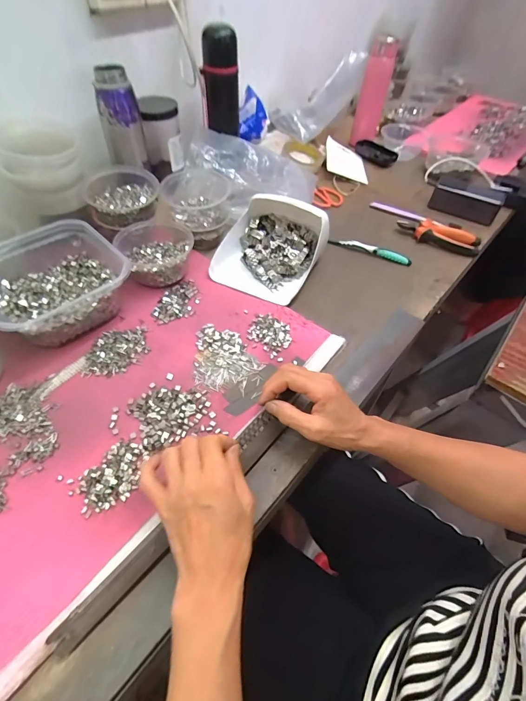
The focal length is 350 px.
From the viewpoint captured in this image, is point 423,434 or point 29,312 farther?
point 29,312

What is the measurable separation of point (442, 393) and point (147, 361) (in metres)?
0.887

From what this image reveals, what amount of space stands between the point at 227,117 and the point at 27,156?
14.48 inches

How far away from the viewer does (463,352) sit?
844 mm

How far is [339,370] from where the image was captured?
46.6 cm

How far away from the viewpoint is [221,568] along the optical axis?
0.262 m

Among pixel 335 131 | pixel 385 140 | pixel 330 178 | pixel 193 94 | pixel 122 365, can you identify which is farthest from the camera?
pixel 335 131

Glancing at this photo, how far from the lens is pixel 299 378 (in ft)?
1.205

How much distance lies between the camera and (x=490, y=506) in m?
0.358

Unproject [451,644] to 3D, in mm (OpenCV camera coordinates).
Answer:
(170, 265, 314)

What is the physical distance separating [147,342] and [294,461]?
0.247 meters

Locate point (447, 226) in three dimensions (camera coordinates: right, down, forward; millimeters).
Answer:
(350, -236, 660)

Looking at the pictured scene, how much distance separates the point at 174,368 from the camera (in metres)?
0.446

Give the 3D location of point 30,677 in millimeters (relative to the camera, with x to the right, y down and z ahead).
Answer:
(-181, 255, 271)

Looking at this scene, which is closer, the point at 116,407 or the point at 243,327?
the point at 116,407

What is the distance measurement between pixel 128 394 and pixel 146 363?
0.048m

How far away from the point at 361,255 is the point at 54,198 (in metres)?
0.512

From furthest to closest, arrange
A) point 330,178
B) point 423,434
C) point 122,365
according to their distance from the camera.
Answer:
point 330,178 > point 122,365 > point 423,434

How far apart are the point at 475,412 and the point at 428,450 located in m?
0.270

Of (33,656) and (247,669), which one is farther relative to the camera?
(247,669)

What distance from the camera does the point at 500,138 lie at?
96.2cm

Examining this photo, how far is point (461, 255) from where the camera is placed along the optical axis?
0.633 metres

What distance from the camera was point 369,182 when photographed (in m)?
0.800
